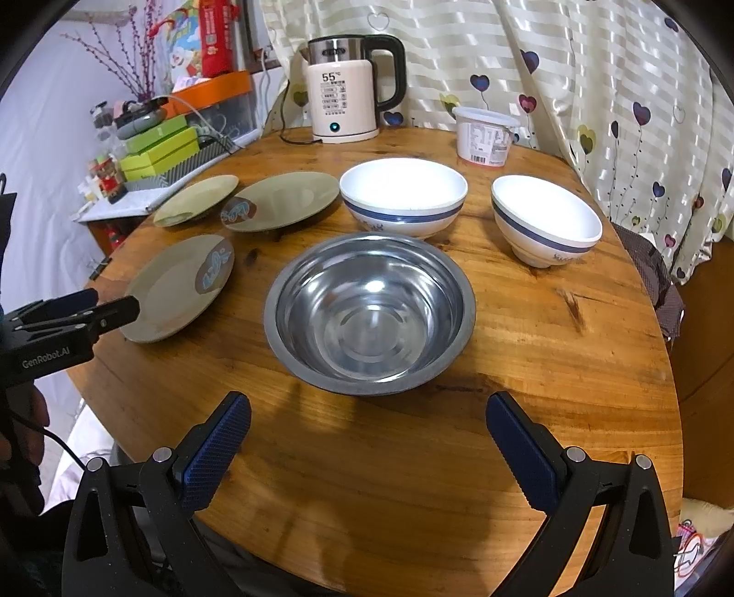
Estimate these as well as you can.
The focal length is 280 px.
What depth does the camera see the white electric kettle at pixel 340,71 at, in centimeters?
37.9 centimeters
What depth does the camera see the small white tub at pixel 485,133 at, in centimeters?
34.5 centimeters
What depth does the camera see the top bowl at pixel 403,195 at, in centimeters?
25.9 centimeters
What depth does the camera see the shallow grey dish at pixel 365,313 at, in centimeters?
20.4 centimeters
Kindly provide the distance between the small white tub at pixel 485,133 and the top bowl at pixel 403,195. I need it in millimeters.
235 millimeters
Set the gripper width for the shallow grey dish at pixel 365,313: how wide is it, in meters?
0.126 meters
